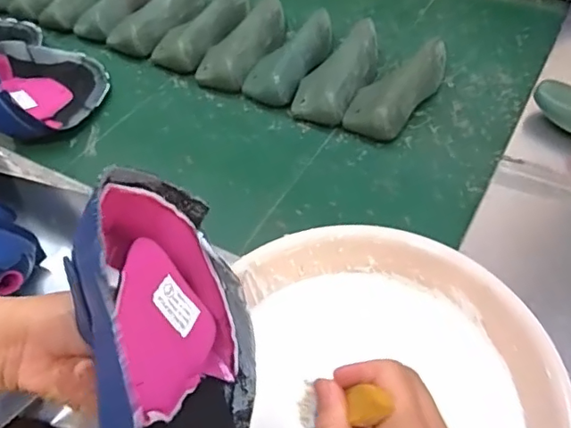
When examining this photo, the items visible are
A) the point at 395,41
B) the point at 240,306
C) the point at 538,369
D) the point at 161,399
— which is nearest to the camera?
the point at 161,399

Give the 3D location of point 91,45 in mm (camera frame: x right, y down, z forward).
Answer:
(-363, -315, 1005)

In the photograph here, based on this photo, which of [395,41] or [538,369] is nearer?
[538,369]

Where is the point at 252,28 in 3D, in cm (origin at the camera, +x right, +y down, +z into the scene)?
(-5.7, -31.6, 91.3)

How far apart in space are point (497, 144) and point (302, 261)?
0.431m

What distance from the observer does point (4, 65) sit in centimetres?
83.2

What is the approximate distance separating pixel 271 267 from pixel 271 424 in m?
0.137

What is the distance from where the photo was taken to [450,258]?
48.6 cm

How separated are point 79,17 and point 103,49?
3.06 inches

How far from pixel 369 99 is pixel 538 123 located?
252 mm

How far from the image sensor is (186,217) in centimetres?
36.4

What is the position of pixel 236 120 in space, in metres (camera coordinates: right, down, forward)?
(-0.078, -0.149, 0.858)

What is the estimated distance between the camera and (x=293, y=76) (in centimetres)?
86.8

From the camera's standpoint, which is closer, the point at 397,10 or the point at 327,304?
the point at 327,304

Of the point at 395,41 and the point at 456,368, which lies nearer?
the point at 456,368

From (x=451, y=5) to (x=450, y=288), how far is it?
757 mm

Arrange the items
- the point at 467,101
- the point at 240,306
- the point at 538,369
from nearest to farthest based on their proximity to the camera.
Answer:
the point at 240,306
the point at 538,369
the point at 467,101

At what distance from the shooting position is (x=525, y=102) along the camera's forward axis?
2.728ft

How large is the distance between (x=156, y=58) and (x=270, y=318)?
0.615 meters

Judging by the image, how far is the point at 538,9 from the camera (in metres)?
1.018

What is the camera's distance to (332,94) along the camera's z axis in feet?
2.709

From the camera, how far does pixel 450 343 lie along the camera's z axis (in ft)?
1.575

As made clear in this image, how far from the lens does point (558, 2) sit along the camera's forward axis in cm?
102.2
